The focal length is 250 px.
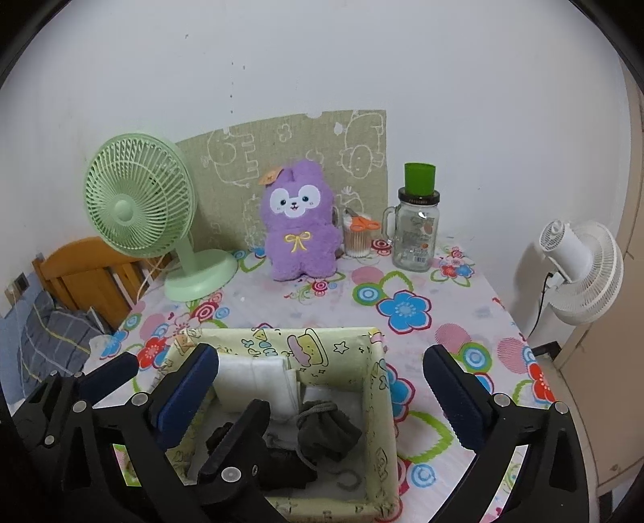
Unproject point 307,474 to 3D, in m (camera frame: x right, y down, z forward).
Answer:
(-0.011, 0.172, 0.163)

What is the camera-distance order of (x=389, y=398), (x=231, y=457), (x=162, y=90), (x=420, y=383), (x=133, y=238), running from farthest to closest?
(x=162, y=90)
(x=133, y=238)
(x=420, y=383)
(x=389, y=398)
(x=231, y=457)

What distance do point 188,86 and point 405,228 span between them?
0.53 meters

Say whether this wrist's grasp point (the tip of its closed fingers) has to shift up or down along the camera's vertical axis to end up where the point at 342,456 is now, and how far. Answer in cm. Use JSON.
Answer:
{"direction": "down", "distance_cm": 12.1}

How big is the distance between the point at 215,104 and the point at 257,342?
473 mm

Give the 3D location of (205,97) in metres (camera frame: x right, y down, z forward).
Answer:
(-0.236, -0.368, 0.375)

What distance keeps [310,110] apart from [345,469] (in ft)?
1.80

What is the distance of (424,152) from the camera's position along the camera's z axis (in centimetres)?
44.0

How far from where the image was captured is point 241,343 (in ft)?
0.72

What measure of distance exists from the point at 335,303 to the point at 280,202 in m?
0.20

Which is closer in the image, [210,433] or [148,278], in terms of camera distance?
[210,433]

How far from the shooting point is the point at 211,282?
0.45m

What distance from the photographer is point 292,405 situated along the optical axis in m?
0.21

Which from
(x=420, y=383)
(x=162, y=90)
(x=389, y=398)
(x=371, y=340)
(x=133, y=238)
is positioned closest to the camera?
(x=389, y=398)

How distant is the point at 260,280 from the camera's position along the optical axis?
46.2 cm

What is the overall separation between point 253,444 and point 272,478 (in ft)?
0.41

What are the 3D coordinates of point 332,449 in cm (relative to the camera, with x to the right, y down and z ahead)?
(1.0, 14.4, 16.8)

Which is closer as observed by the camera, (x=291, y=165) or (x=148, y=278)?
(x=291, y=165)

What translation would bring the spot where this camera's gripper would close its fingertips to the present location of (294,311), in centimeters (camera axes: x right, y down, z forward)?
(-4.1, 1.9, 25.3)

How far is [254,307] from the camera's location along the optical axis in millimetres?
400

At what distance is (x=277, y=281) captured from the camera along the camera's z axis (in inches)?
17.85

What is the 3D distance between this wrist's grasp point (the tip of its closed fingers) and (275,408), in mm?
133

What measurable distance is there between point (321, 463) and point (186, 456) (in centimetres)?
13.6

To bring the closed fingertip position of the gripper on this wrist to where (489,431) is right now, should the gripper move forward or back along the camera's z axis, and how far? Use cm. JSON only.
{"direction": "back", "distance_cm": 7.7}

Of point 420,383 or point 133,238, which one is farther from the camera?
point 133,238

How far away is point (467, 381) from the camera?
7.4 centimetres

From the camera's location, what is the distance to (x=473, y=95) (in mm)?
348
